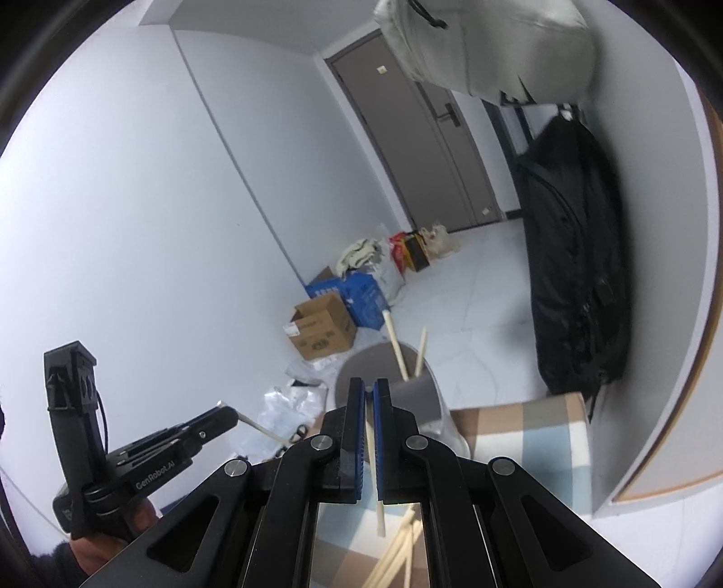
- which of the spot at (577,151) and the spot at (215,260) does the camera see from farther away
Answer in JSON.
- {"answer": "spot at (215,260)"}
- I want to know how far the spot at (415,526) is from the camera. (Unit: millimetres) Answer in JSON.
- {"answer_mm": 252}
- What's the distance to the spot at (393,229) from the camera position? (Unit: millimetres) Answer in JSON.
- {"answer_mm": 2440}
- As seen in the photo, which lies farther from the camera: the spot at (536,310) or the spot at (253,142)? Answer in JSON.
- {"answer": "spot at (253,142)"}
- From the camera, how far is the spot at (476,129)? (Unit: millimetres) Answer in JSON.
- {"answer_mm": 1745}
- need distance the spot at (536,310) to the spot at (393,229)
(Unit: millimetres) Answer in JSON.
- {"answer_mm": 2208}
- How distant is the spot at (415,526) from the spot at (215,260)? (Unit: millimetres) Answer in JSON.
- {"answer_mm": 1179}
